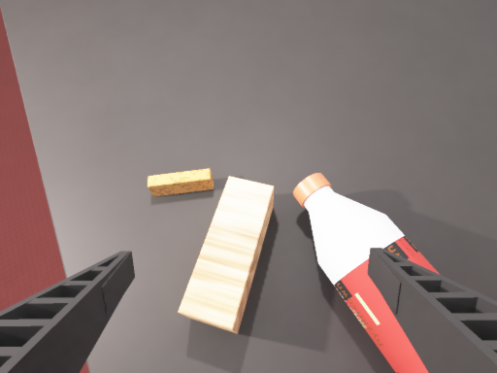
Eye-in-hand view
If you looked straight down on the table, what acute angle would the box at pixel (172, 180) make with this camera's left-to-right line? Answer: ~7 deg
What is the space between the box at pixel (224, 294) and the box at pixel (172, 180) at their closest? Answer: ~2.2 cm
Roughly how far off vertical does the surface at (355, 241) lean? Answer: ~69 deg
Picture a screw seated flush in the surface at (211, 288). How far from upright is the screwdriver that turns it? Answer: ~0 deg
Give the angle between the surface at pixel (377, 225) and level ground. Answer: ~16 deg
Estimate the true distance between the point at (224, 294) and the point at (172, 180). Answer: ~12.1 cm
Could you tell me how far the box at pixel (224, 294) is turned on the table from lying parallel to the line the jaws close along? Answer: ~73 deg
